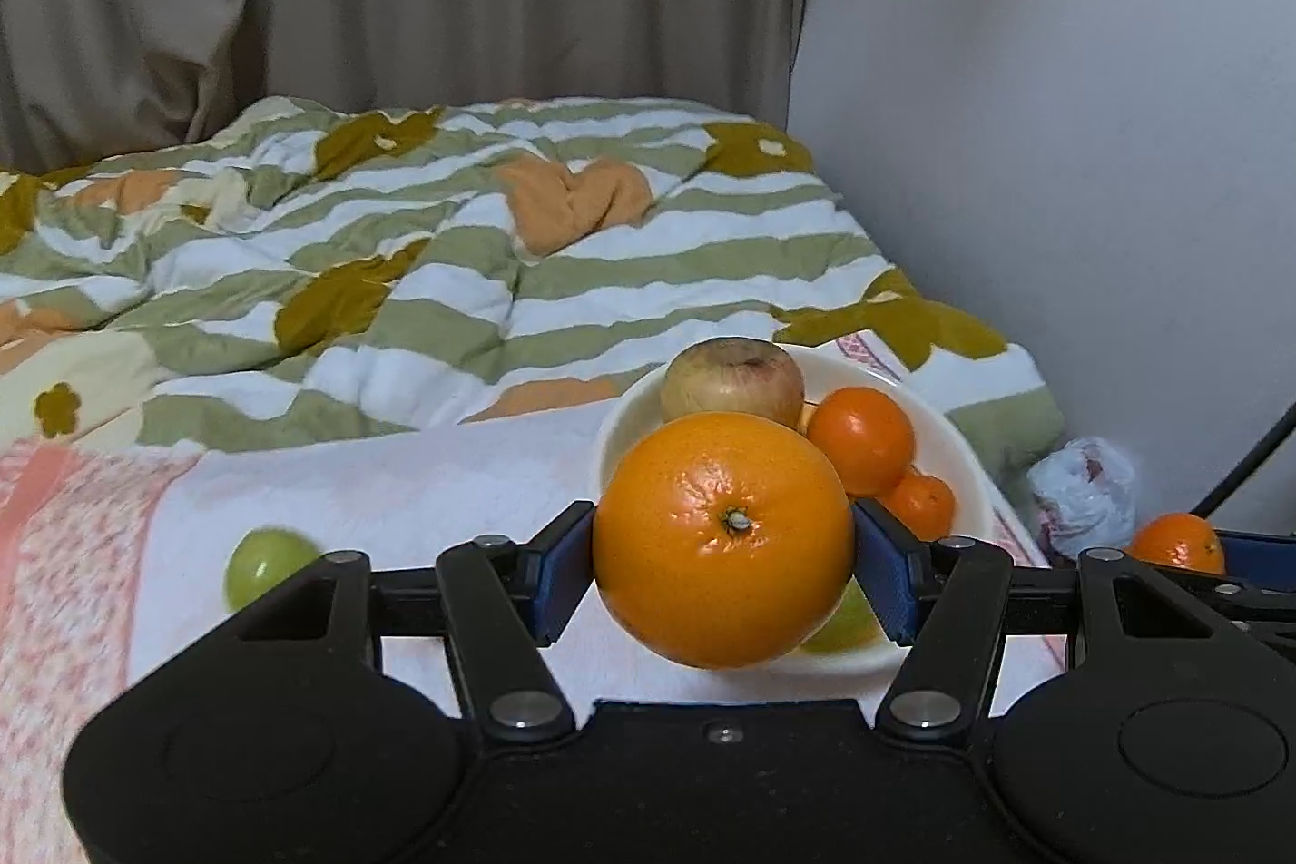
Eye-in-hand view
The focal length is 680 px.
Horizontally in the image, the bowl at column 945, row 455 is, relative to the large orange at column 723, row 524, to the right.
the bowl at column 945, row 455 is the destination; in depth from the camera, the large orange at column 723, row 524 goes farther
